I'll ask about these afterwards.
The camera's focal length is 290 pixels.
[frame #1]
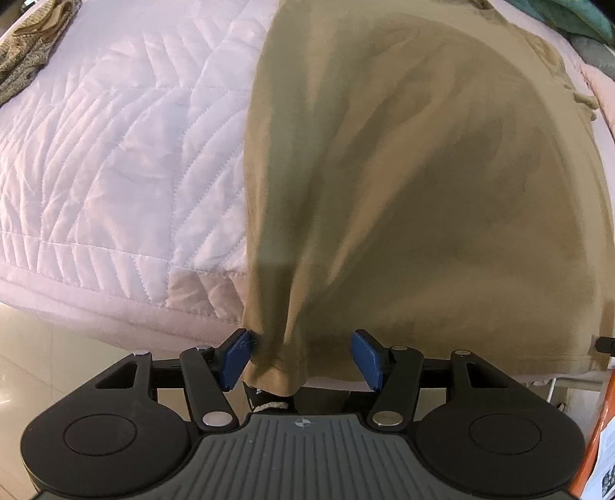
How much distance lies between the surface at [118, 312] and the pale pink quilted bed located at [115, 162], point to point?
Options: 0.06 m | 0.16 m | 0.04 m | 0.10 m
0.10 m
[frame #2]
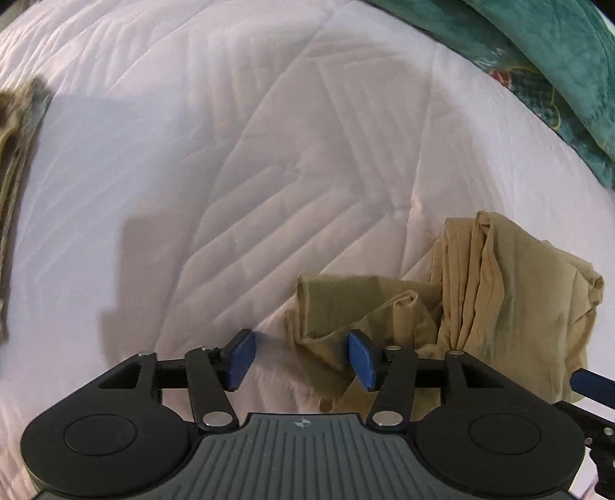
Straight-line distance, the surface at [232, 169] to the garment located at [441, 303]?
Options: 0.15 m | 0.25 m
0.15 m
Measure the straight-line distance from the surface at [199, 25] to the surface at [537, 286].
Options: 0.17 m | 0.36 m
0.36 m
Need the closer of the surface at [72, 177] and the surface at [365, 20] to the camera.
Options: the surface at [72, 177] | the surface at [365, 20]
the surface at [72, 177]
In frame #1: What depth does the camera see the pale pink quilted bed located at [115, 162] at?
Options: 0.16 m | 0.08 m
0.16 m
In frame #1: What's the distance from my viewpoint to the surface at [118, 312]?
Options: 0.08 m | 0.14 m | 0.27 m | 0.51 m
0.14 m
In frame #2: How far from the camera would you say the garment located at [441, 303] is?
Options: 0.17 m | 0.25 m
0.17 m
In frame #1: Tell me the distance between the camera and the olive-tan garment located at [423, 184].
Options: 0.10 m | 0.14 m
0.14 m
